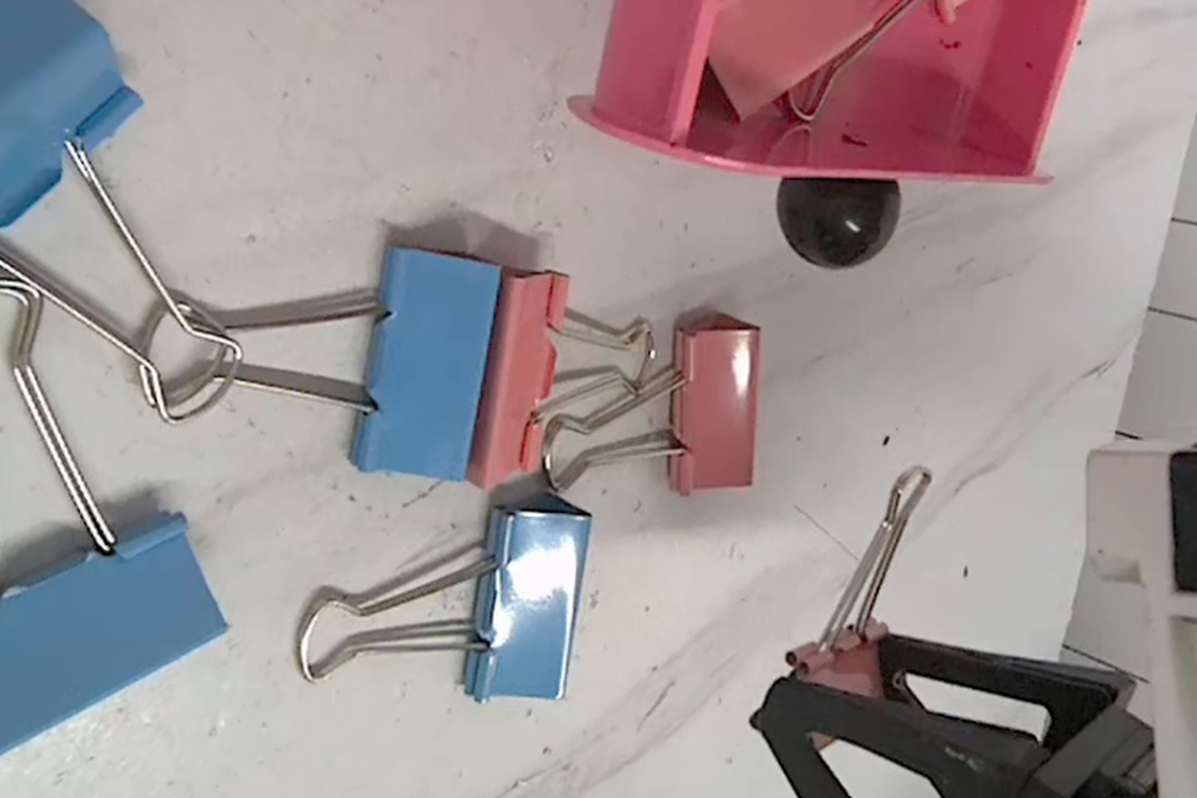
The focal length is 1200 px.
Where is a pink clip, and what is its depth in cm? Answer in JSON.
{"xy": [529, 319], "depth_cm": 31.0}
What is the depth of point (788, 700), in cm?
34.5
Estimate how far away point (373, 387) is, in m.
0.285
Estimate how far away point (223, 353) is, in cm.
25.7
